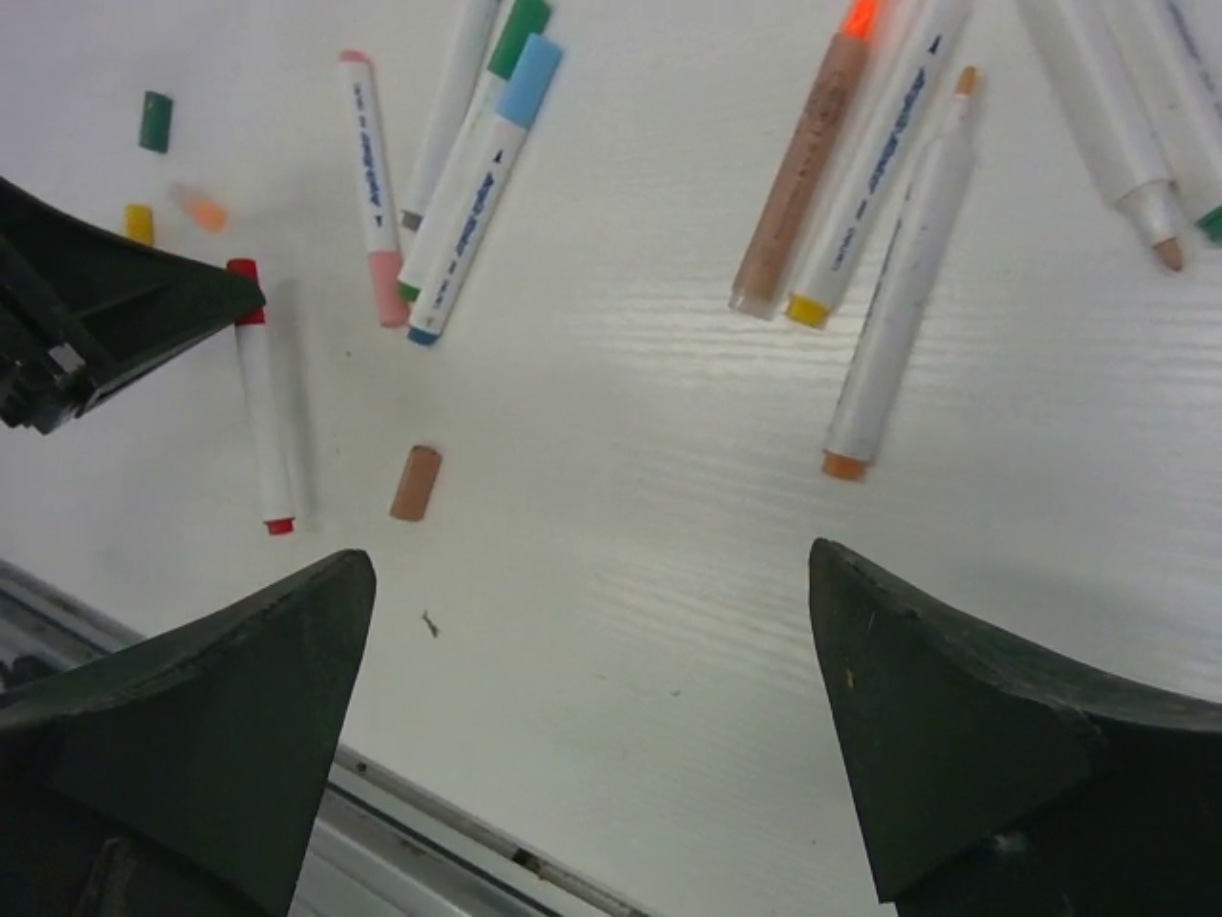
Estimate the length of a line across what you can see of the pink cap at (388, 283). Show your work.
Actual span ≈ 3.2 cm
Edge pixels: (384, 253), (395, 326)
Apparent span = √((395 - 384)² + (326 - 253)²) = 74 px
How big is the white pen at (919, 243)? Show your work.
Actual span ≈ 11.1 cm
Edge pixels: (842, 478), (975, 75)
Apparent span = √((975 - 842)² + (478 - 75)²) = 424 px
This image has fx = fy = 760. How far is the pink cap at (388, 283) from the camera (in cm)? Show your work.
Depth = focal length × actual span / apparent span = 760 × 3.2 / 74 = 32.9 cm
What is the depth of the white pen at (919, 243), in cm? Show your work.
Depth = focal length × actual span / apparent span = 760 × 11.1 / 424 = 19.9 cm
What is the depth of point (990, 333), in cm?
19.7
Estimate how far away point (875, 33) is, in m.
0.208
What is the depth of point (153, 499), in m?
0.434
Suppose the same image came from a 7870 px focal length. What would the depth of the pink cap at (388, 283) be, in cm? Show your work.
Depth = focal length × actual span / apparent span = 7870 × 3.2 / 74 = 340.3 cm
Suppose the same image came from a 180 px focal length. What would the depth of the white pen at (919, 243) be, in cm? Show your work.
Depth = focal length × actual span / apparent span = 180 × 11.1 / 424 = 4.7 cm
